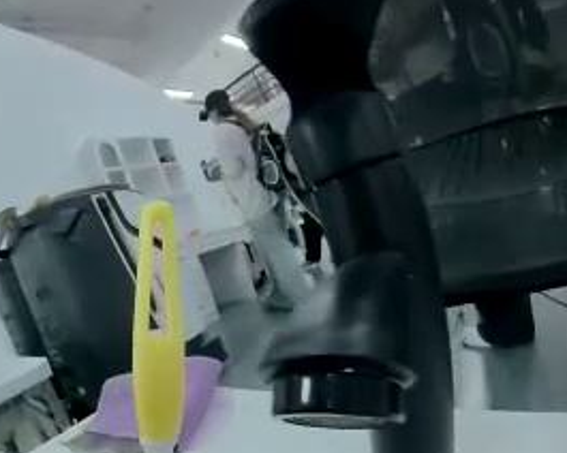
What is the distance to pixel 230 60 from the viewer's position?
6296 mm

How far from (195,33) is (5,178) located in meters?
5.307

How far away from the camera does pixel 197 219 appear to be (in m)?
3.259

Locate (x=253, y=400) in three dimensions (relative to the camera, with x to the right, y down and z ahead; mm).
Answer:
(-19, 151, 259)

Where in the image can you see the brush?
(155, 321)

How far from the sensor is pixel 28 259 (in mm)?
1058

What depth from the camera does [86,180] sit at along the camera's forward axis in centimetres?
238.4

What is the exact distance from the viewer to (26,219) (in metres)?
1.008

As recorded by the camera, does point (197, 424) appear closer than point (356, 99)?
No

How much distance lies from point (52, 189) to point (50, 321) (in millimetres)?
1417

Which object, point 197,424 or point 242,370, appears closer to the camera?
point 197,424

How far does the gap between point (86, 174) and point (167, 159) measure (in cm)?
92.8

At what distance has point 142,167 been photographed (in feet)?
9.455

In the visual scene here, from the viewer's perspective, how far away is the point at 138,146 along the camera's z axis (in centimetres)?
292.5

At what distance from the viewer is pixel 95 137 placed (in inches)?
102.16

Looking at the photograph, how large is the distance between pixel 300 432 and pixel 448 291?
0.436 m

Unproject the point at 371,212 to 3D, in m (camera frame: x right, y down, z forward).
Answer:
(0.031, -0.005, 0.123)

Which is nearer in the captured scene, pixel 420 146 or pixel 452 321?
pixel 420 146
